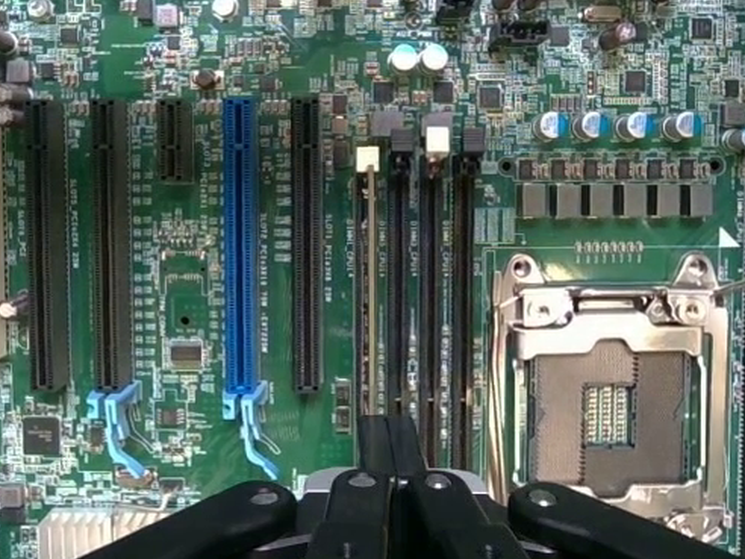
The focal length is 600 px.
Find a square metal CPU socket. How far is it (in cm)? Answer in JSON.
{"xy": [614, 370], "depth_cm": 18.9}
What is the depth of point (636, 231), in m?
0.189
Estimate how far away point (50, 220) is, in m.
0.185
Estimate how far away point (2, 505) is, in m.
0.193
